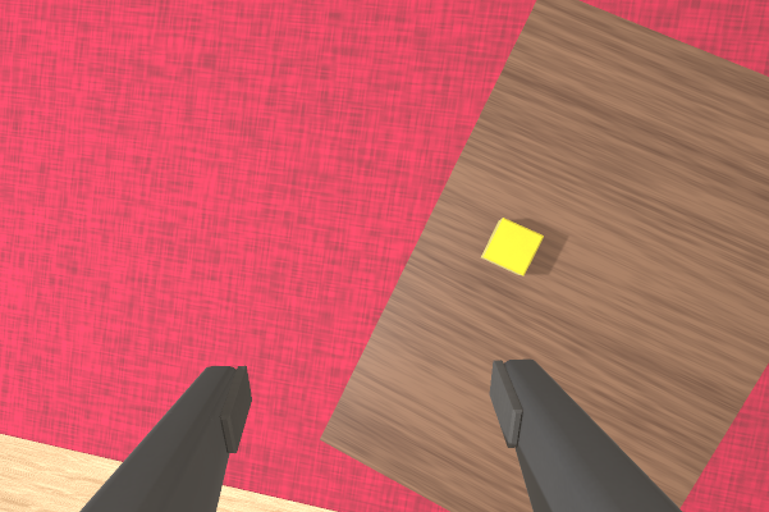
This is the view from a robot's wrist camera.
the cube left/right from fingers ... right 11.4 cm
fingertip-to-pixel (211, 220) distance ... 38.9 cm
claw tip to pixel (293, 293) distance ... 35.1 cm
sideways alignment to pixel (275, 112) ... left 7.7 cm
